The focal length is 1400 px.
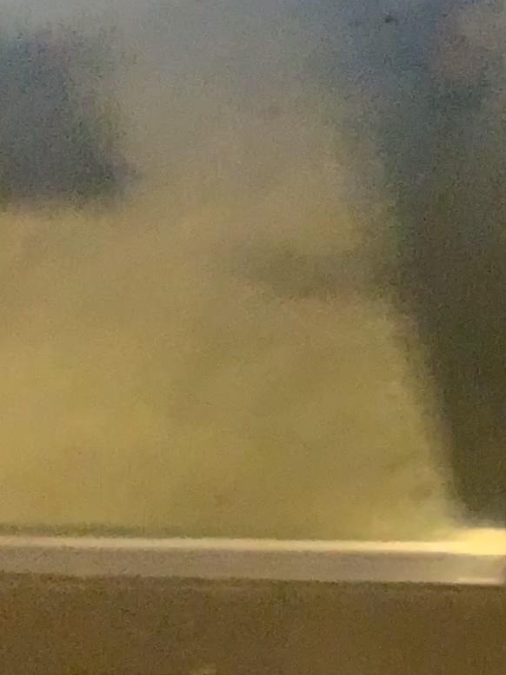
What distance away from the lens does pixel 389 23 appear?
2.46m

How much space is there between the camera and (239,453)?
1774 mm

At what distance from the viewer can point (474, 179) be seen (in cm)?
215

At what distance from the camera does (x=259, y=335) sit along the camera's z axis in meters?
1.93

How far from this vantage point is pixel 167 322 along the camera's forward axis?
1.96m

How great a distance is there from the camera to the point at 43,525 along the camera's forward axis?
1682 millimetres

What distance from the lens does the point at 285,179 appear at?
85.4 inches

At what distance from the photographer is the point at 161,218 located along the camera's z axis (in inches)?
83.2

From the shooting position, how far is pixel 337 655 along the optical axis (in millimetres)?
1484

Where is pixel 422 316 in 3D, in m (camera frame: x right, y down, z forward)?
(0.23, -0.03, 1.95)
